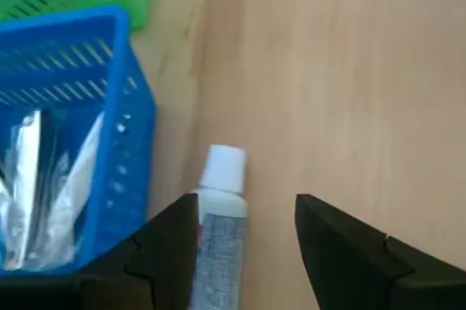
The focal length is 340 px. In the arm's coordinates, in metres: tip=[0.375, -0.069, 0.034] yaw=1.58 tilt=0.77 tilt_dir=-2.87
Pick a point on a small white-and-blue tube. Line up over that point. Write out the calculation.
Small white-and-blue tube: at (220, 236)
Going straight down, the gripper lands at: (265, 231)
Offset right in the image: about -0.015 m
Offset up in the image: about -0.004 m
Image right, in the arm's axes = (cos(yaw), sin(yaw)) = (cos(1.58), sin(1.58)) = (-0.009, 1.000)
Image up, in the arm's axes = (-sin(yaw), cos(yaw)) = (-1.000, -0.009)
Move = offset right * image right + offset up * image up = -0.015 * (-0.009, 1.000) + (-0.004) * (-1.000, -0.009) = (0.004, -0.015) m
Goal = tip + move = (0.375, -0.069) + (0.004, -0.015) = (0.379, -0.084) m
Length of the move = sqrt(0.004^2 + (-0.015)^2) = 0.016 m
Lined up already (within 0.02 m)? 0.016 < 0.02, so yes
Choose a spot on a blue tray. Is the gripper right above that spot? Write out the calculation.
Blue tray: at (2, 149)
Going straight down, the gripper lands at: (265, 231)
Offset right in the image: about -0.141 m
Offset up in the image: about 0.049 m
Image right, in the arm's axes = (cos(yaw), sin(yaw)) = (cos(1.58), sin(1.58)) = (-0.009, 1.000)
Image up, in the arm's axes = (-sin(yaw), cos(yaw)) = (-1.000, -0.009)
Move = offset right * image right + offset up * image up = -0.141 * (-0.009, 1.000) + 0.049 * (-1.000, -0.009) = (-0.048, -0.141) m
Goal = tip + move = (0.375, -0.069) + (-0.048, -0.141) = (0.327, -0.210) m
Length of the move = sqrt((-0.048)^2 + (-0.141)^2) = 0.149 m
Lined up (within 0.02 m)? 0.149 >= 0.02, so no
